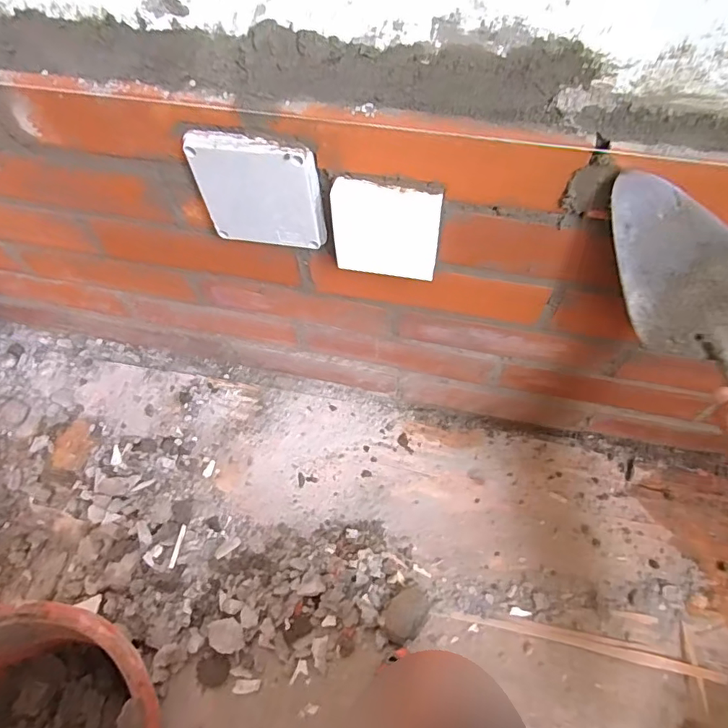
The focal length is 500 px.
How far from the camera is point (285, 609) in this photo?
0.546m

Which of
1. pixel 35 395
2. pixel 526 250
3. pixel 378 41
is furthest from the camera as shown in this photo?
pixel 35 395

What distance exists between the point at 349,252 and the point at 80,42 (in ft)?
0.855

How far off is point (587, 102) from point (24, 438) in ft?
2.472

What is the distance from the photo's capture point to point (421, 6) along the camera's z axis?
1.036ft

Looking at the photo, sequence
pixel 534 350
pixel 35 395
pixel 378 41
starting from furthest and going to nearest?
pixel 35 395, pixel 534 350, pixel 378 41

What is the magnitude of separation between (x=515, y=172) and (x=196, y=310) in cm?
42.8

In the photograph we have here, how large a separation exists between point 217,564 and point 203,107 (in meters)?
0.467

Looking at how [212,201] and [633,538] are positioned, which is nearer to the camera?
[212,201]

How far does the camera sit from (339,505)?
618 mm

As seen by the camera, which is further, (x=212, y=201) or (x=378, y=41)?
(x=212, y=201)

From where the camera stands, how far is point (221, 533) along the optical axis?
587mm

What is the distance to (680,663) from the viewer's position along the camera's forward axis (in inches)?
20.07

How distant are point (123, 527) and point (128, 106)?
454mm

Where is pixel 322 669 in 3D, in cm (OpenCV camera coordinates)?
(-4.4, 32.5, 52.7)

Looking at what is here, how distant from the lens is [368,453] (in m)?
0.650

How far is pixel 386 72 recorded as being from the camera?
34.8cm

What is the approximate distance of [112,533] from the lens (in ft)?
1.917

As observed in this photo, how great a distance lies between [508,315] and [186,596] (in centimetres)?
45.8

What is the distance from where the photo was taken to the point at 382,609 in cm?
54.6

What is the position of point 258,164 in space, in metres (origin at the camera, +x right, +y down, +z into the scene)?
(-0.083, -0.156, 0.388)

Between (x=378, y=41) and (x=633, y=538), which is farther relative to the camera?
(x=633, y=538)

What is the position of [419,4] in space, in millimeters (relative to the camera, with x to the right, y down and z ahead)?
(36, -229, 315)
